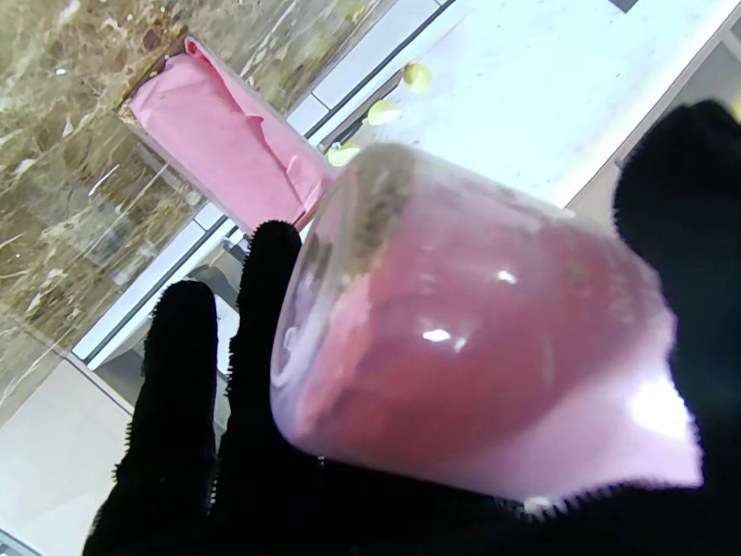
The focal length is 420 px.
Query: Determine the length of the pink box at column 231, row 157.
Result: 4.0 in
Query: hey which is further back, the pink box at column 231, row 157 or the tilted pink cup at column 462, row 340
Result: The pink box
Query: What's the pink box at column 231, row 157's width?
Result: 2.2 in
